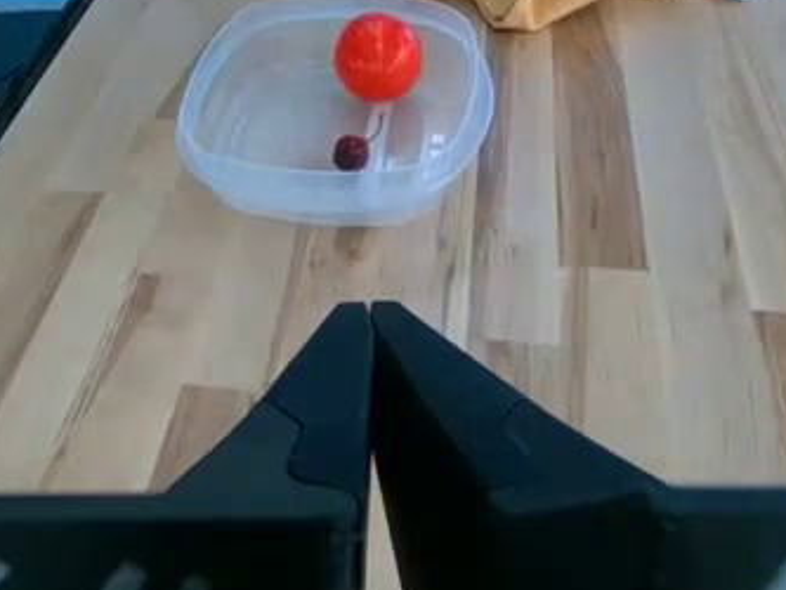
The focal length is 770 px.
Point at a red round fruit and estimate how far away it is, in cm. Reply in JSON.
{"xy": [378, 55], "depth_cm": 45.9}
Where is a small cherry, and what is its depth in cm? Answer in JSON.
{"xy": [352, 149], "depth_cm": 45.1}
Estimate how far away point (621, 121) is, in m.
0.470
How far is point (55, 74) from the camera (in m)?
0.567
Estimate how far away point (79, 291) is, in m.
0.423
